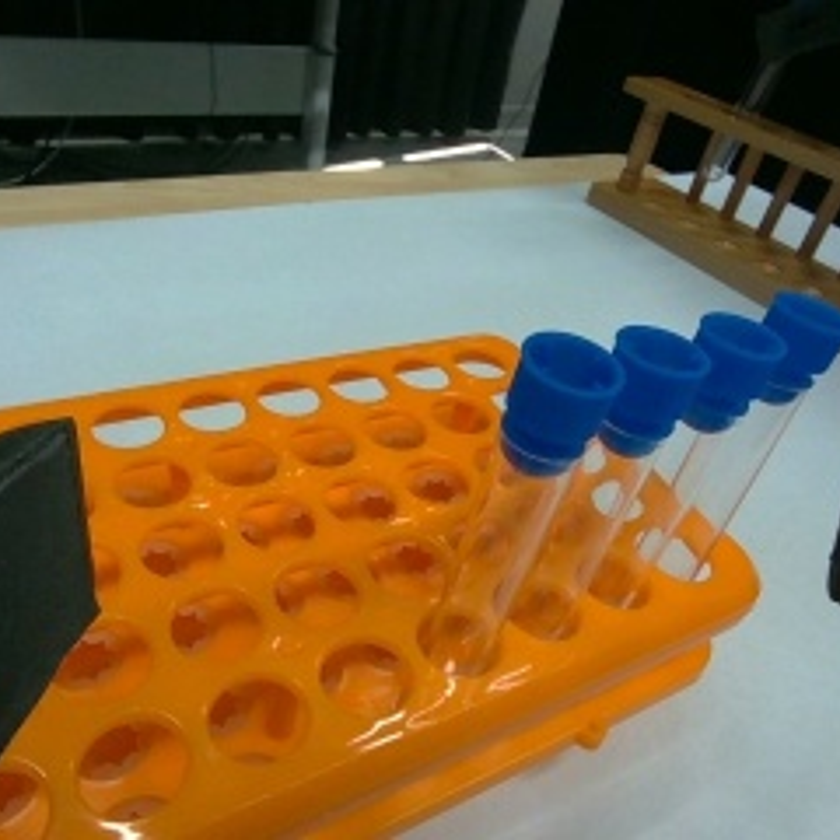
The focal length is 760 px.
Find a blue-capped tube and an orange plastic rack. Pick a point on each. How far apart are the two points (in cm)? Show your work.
Blue-capped tube: pixel (806, 323), depth ≈ 14.8 cm
Orange plastic rack: pixel (246, 715), depth ≈ 14.7 cm
Gap across the image ≈ 13.3 cm
Depth gap = 14.8 − 14.7 = 0.1 cm
Straight-line distance = √(gap across the image² + depth gap²) = √(13.3² + 0.1²) = 13.3 cm
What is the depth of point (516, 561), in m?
0.14
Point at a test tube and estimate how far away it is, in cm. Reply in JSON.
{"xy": [572, 376], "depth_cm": 12.2}
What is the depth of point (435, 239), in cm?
44.3
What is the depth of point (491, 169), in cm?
61.8
